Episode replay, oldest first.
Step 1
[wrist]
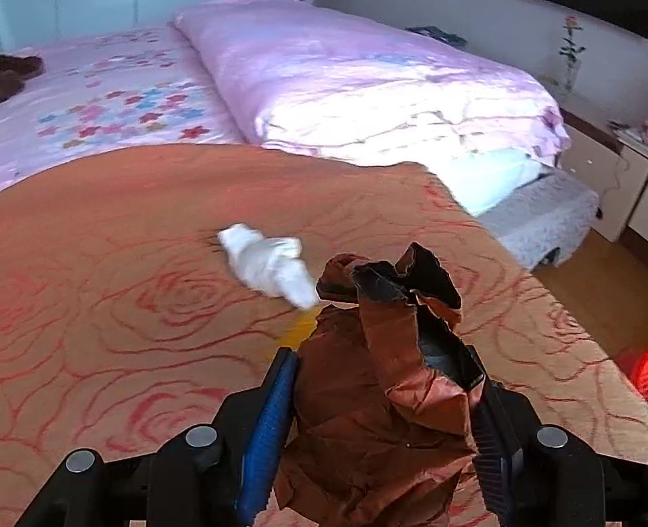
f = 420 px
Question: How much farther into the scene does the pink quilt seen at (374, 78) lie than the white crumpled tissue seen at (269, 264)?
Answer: 19.2 inches

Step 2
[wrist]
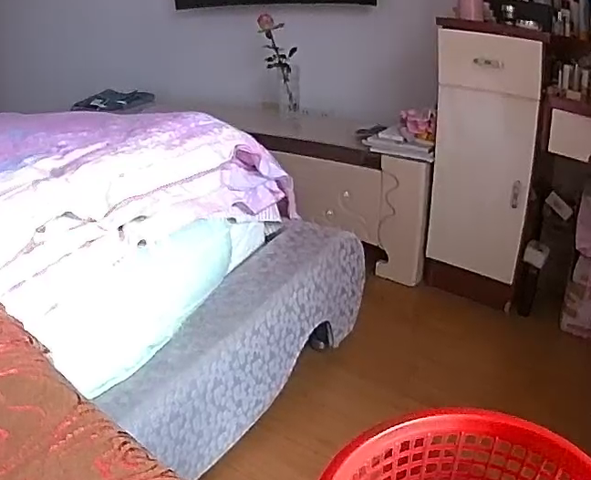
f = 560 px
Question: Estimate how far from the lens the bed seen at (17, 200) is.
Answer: 29.4 inches

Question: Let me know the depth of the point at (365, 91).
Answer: 78.9 inches

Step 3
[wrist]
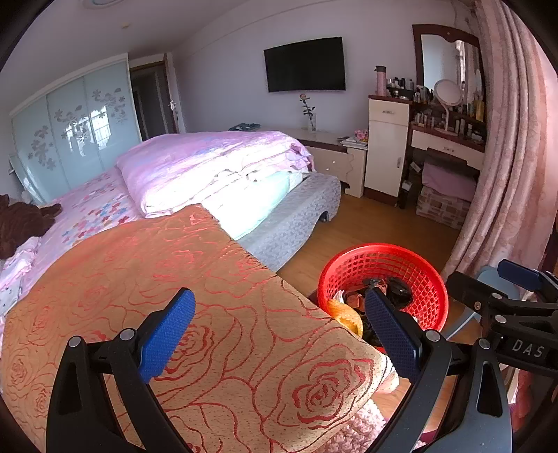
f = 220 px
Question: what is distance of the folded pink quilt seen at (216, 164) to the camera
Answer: 30.5 inches

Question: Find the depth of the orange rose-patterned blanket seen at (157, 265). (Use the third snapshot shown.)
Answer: 11.2 inches

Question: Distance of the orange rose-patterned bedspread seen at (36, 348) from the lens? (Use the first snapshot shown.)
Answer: 8.2 inches

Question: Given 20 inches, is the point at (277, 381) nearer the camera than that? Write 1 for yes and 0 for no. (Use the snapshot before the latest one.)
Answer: 0

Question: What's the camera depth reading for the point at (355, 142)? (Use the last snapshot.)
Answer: 55.5 inches

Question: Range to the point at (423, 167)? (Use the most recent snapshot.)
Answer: 48.0 inches

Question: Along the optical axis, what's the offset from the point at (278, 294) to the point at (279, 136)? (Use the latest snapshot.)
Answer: 30.0 inches

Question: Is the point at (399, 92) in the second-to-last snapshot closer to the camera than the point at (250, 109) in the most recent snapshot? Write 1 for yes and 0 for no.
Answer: 1

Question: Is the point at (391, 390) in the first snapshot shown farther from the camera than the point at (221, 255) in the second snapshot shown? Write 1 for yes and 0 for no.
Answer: 0

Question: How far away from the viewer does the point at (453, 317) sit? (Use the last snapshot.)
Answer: 26.8 inches

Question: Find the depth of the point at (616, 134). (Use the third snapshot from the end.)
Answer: 49.6 inches

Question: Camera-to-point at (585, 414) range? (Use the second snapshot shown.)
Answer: 45.4 inches

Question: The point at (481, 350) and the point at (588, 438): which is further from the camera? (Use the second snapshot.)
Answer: the point at (481, 350)

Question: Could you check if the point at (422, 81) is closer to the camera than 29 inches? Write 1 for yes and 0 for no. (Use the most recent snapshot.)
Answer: 0

